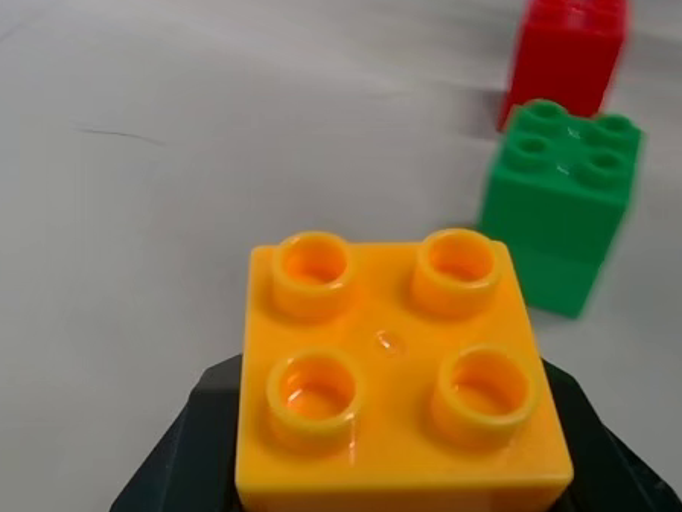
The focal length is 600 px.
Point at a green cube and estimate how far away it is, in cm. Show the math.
Position in the image: (560, 180)
Edge pixels: (485, 188), (620, 221)
Span in pixels = √((620 - 485)² + (221 - 188)²) = 139 px
Real span ≈ 3.0 cm
Depth = focal length × real span / span in pixels = 600 × 3.0 / 139 = 12.9 cm
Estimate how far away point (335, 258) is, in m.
0.074
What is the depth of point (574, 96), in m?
0.188
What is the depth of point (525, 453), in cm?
6.3
